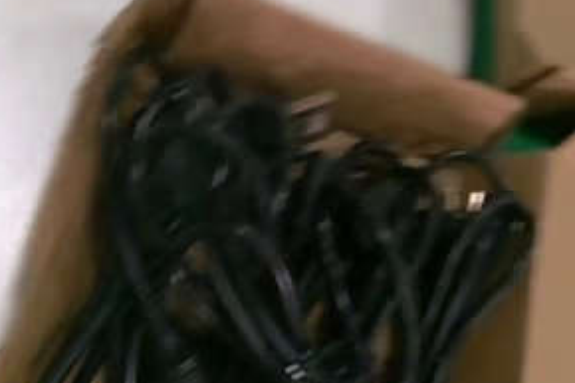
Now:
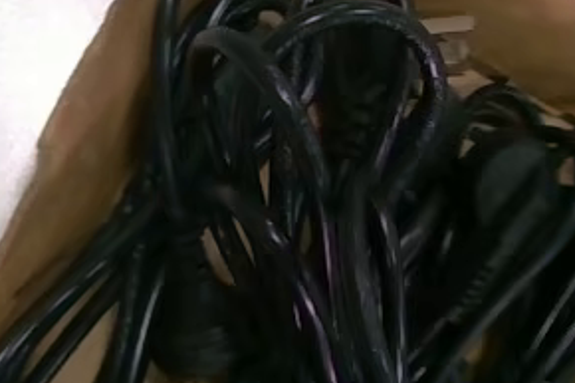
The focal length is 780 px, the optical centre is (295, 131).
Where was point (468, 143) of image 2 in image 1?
[348, 189]
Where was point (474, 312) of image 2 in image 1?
[374, 316]
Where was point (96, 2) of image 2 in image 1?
[48, 137]
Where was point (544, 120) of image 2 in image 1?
[402, 162]
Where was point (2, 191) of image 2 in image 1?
[0, 295]
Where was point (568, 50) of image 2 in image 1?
[409, 107]
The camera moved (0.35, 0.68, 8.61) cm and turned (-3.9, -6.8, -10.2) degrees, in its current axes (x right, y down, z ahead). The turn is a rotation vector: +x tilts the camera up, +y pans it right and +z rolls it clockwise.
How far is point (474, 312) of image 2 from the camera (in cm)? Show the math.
In image 1: (374, 316)
Lens distortion: small
With the camera's turn undone = (374, 316) rotated by (3.9, 6.8, 10.2) degrees = (437, 283)
Disparity in x = 437 − 474 = -37 px
Pixels from centre = 437 − 295 = 142 px
Depth = (focal length × move right − pixels from centre × move ahead) / disparity = (780 × 0.35 − 142 × 8.61) / (-37) = (273 − 1222.62) / (-37) = -949.62 / (-37) = 25.7 cm
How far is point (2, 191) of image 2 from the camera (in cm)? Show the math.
In image 1: (0, 295)
Lens distortion: small
With the camera's turn undone = (0, 295) rotated by (3.9, 6.8, 10.2) degrees = (85, 191)
Disparity in x = 85 − 2 = 83 px
Pixels from centre = 85 − 295 = -210 px
Depth = (focal length × move right − pixels from centre × move ahead) / disparity = (780 × 0.35 − (-210) × 8.61) / 83 = (273 − (-1808.1)) / 83 = 2081.1 / 83 = 25.1 cm
